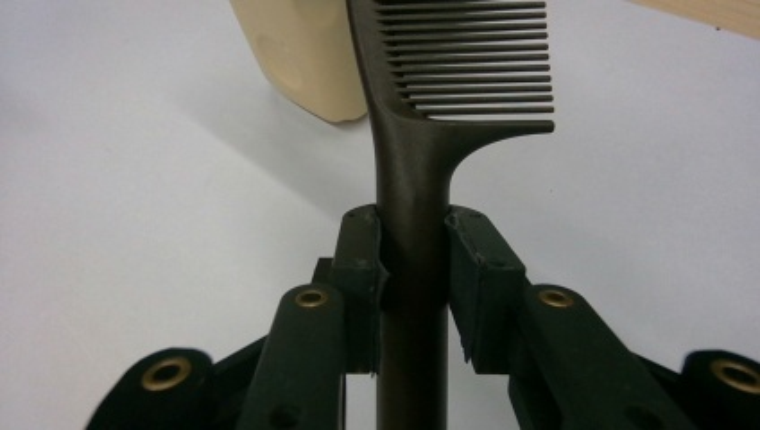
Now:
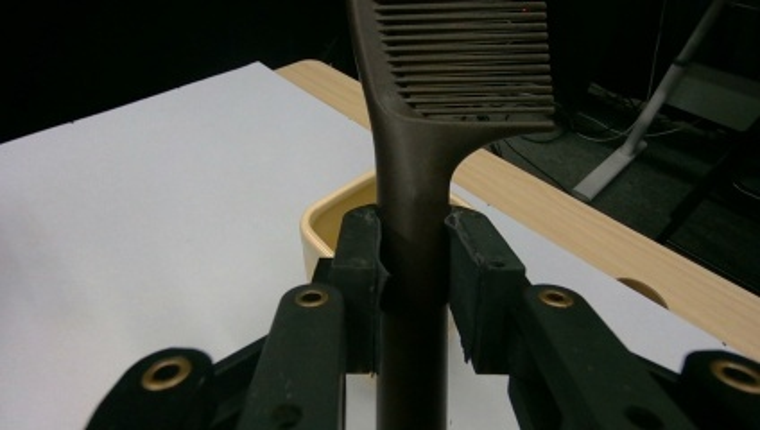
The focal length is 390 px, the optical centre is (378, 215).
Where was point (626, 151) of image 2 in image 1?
out of view
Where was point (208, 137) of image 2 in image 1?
out of view
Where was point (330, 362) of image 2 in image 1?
on the gripper
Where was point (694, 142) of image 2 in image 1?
out of view
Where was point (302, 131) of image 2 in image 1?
out of view
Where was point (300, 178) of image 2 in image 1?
out of view
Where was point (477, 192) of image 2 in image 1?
out of view
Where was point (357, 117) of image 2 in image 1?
out of view
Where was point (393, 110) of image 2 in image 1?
moved
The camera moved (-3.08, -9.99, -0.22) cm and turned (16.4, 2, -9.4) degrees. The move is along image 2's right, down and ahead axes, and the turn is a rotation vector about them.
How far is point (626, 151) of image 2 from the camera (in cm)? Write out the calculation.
Same point in image 1: out of view, so can't triangulate
Estimated depth ≈ 153.1 cm
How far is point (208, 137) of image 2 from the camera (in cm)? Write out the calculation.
Same point in image 1: out of view, so can't triangulate
Estimated depth ≈ 43.0 cm
